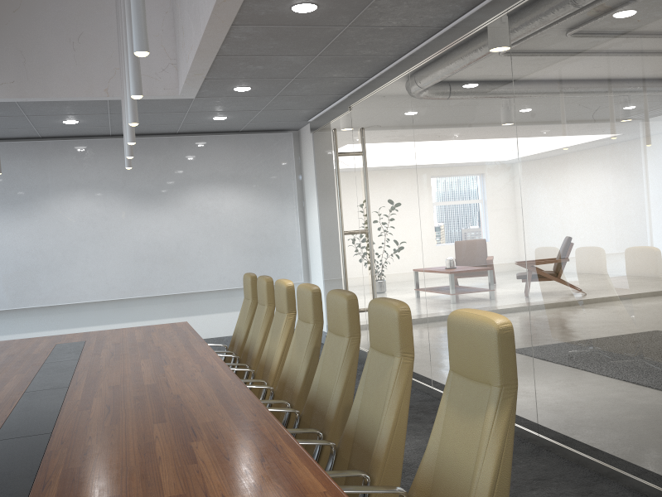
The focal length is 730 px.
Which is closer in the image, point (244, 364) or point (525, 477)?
point (525, 477)

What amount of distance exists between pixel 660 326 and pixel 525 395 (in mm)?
1730

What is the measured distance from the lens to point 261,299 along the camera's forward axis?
6639mm

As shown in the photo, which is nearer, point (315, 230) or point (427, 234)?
point (427, 234)

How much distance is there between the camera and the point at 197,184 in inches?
459

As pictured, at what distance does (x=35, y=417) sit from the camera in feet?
12.8

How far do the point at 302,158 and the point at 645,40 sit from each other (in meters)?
8.29

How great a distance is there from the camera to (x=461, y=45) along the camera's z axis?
20.8ft

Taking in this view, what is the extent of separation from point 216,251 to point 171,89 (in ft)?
12.0

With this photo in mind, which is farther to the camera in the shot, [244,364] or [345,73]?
[345,73]

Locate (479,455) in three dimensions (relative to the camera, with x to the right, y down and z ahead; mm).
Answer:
(532, 744, 2639)

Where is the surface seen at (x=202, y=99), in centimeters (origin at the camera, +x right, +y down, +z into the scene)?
(-158, -183, 906)

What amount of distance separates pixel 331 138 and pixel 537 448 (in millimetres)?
5905

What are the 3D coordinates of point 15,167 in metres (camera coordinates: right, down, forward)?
(-4.66, -1.20, 10.92)

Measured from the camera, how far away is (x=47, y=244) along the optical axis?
11046mm

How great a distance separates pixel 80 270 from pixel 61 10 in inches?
167

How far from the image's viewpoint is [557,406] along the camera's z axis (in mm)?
5361

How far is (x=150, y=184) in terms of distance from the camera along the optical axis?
11447 millimetres

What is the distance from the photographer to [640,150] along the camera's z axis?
4.29m

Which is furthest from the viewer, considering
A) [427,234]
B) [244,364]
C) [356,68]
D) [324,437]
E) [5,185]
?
[5,185]

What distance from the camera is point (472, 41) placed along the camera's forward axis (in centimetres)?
615

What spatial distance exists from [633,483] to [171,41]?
6.75 metres

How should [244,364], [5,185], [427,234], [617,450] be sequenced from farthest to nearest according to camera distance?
[5,185]
[427,234]
[244,364]
[617,450]
